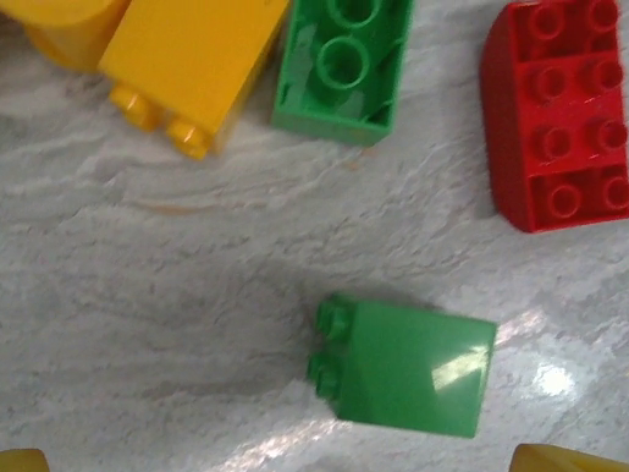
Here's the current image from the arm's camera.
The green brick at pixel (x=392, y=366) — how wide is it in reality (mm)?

31 millimeters

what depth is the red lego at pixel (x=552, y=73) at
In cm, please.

13.1 centimeters

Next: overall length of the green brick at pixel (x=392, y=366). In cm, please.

4.7 centimeters

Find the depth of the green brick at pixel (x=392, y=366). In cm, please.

12.3 centimeters

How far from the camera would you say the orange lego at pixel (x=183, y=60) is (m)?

0.112 meters

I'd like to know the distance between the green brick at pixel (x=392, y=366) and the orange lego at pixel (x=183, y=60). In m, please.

0.091 meters

